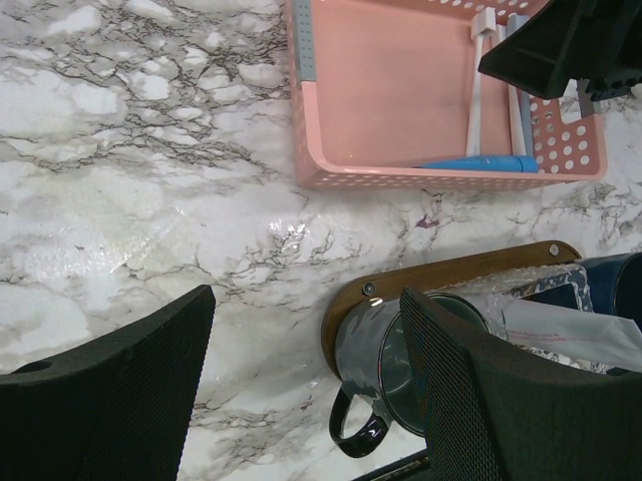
Operator: Need to know: does aligning with the pink basket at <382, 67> require a leftward move of the jaws? Return a boolean.
Robot: False
Operator: How much more must the gripper move forward for its fingers to be level with the tray at <446, 273>? No need to be exact.
Robot: 0.13 m.
Operator: How far in the gripper's pointing direction does the pink basket lie beyond the fingertips? No need to be exact.
Robot: 0.30 m.
Operator: What lateral offset do the fingertips have to make up to be aligned with the tray at <446, 273>? No need to be exact.
Robot: Right 0.12 m.
